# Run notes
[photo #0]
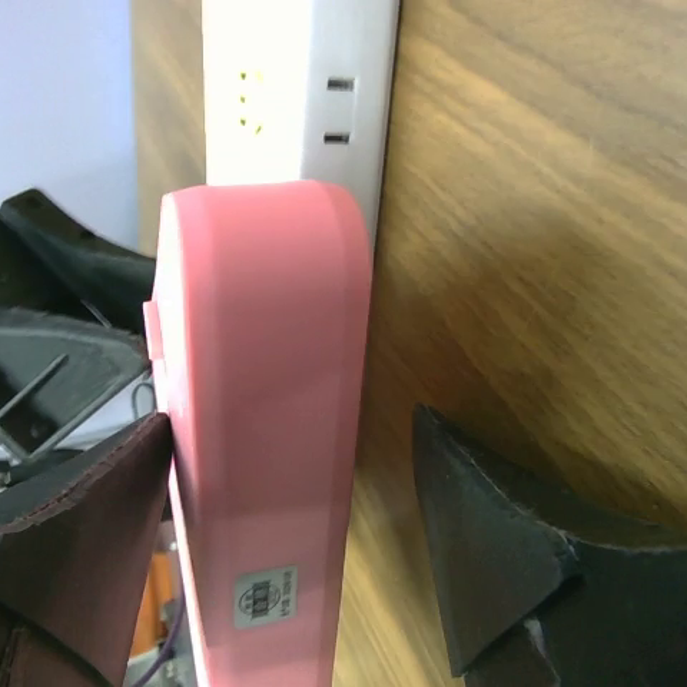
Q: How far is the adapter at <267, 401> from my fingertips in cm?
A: 5.9
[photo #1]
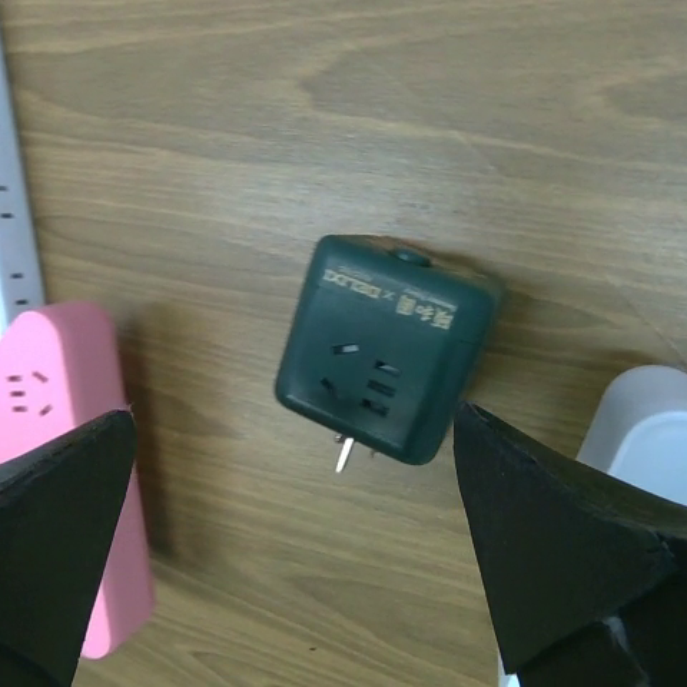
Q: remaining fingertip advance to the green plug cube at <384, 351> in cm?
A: 2.4
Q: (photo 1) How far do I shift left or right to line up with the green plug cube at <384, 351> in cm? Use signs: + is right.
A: +2.6
